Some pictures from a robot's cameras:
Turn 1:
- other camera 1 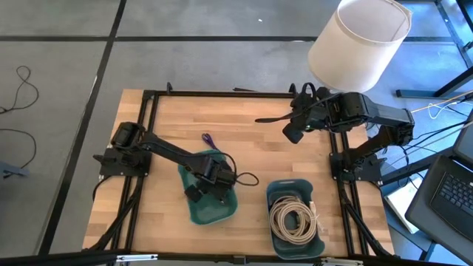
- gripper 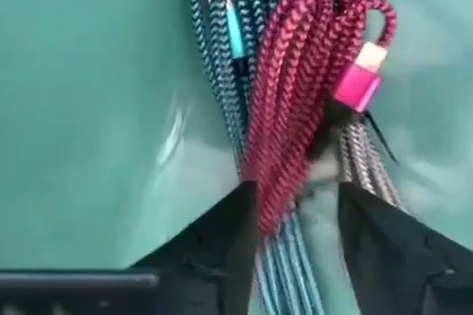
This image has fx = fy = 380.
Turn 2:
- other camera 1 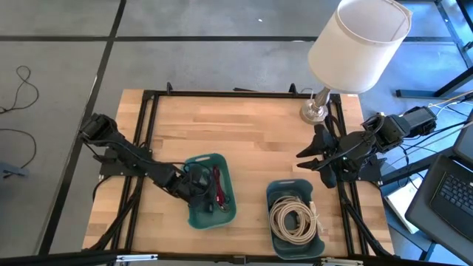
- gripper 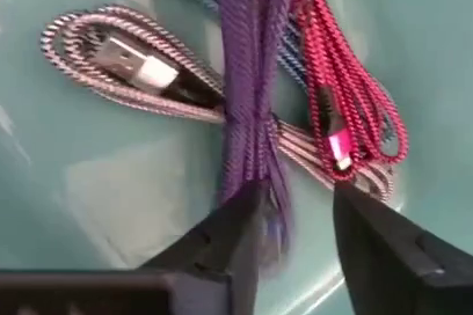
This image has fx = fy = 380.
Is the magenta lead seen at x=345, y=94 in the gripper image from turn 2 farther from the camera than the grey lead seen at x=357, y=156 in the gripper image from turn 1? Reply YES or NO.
YES.
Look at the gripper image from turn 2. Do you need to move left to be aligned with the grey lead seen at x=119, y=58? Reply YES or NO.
YES.
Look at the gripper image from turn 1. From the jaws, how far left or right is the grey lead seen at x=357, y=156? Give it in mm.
right 19
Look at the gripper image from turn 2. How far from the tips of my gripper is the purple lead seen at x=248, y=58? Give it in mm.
45
